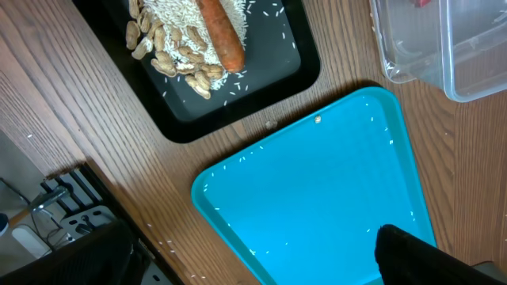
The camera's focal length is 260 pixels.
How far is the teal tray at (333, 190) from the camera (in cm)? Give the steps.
Real size ≈ 30.9 cm
Edge pixels: (238, 256), (415, 162)
Size in pixels = √((415 − 238)² + (256 − 162)²) = 200 px
Depth = focal length × real size ÷ size in pixels = 260 × 30.9 ÷ 200 = 40.2 cm
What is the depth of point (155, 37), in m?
0.259
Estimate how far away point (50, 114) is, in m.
0.293
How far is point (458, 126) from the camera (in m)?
0.367
